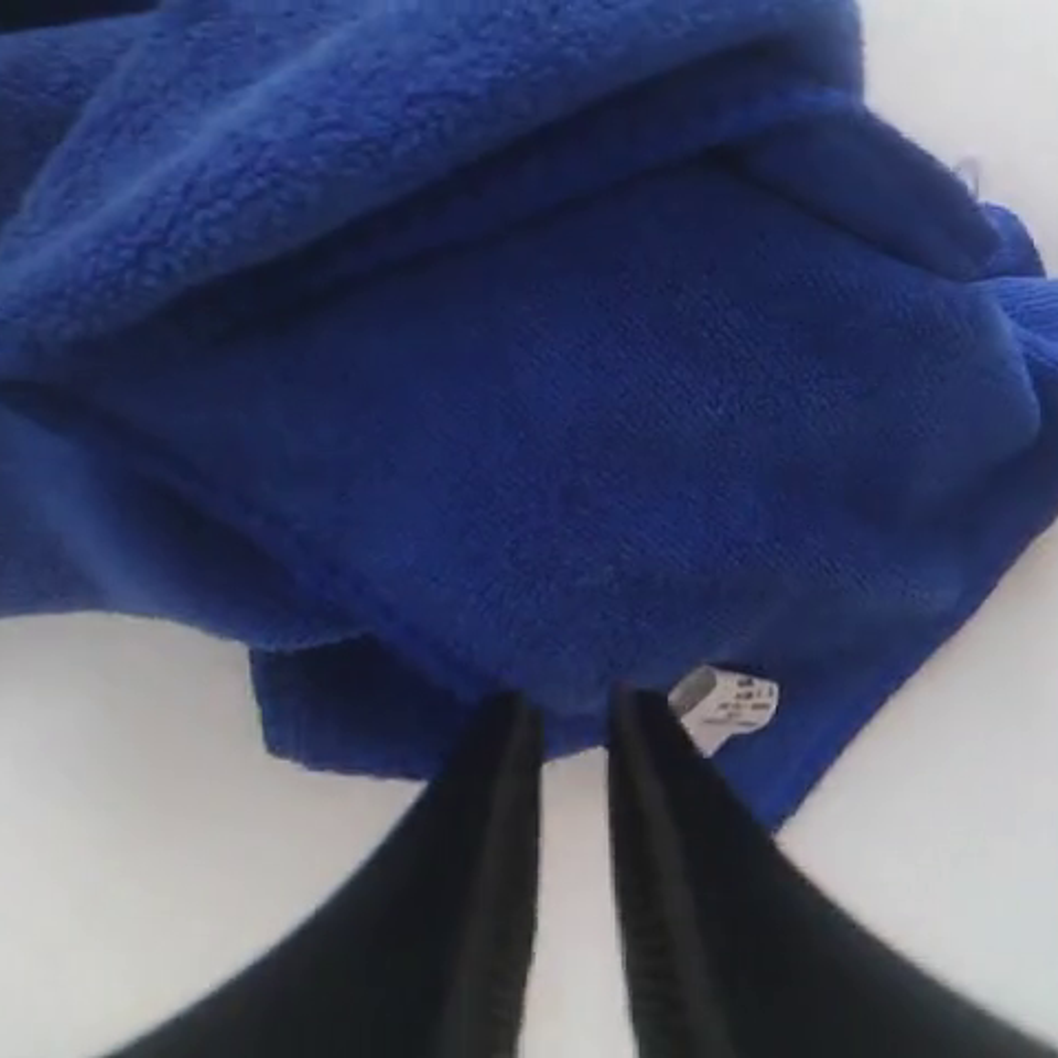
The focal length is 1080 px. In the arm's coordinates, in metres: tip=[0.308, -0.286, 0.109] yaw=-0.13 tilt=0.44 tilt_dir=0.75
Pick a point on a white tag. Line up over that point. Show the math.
White tag: pixel (728, 706)
Going straight down, the gripper lands at: (437, 643)
Offset right in the image: about 0.051 m
Offset up in the image: about -0.011 m
Image right, in the arm's axes = (cos(yaw), sin(yaw)) = (cos(-0.13), sin(-0.13)) = (0.992, -0.130)
Image up, in the arm's axes = (-sin(yaw), cos(yaw)) = (0.130, 0.992)
Move = offset right * image right + offset up * image up = 0.051 * (0.992, -0.130) + (-0.011) * (0.130, 0.992) = (0.049, -0.018) m
Target = tip + move = (0.308, -0.286) + (0.049, -0.018) = (0.357, -0.304) m
Distance to move = sqrt(0.049^2 + (-0.018)^2) = 0.052 m
Lined up to begin with (within 0.02 m)? 0.052 >= 0.02, so no
